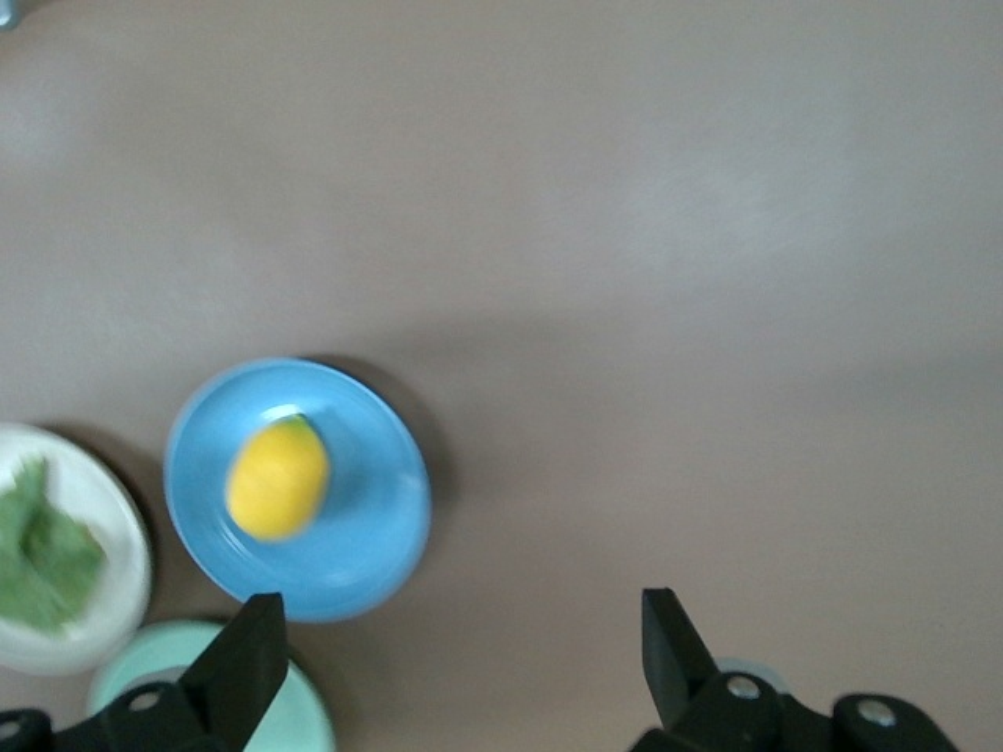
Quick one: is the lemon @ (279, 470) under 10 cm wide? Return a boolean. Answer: True
